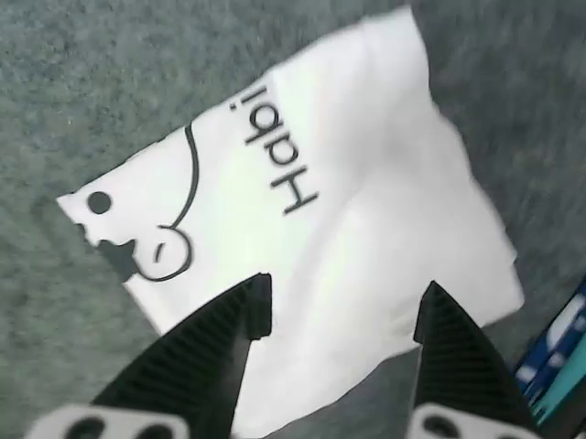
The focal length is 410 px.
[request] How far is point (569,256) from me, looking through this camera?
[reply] about 21.2 cm
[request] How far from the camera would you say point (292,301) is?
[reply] about 20.9 cm
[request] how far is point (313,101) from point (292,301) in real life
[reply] about 9.8 cm
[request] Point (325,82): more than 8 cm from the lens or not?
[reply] yes
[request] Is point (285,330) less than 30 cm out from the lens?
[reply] yes
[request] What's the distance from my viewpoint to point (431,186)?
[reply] about 20.0 cm
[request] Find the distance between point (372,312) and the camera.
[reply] about 21.2 cm
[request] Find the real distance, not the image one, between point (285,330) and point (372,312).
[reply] about 4.6 cm
